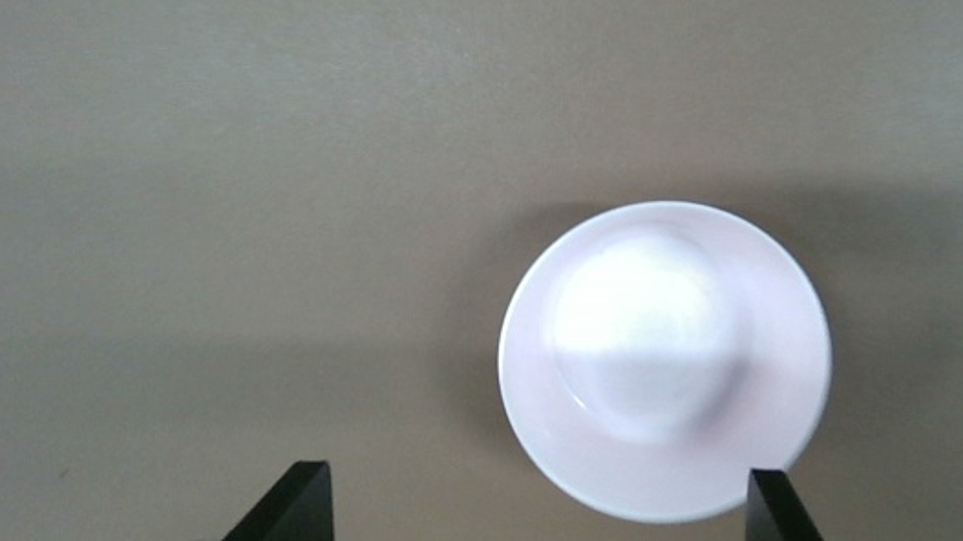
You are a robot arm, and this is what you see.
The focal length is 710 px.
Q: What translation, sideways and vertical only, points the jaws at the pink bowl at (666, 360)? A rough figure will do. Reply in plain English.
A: Roughly 4 cm right and 0 cm up.
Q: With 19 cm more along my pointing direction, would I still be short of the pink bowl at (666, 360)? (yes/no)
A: no
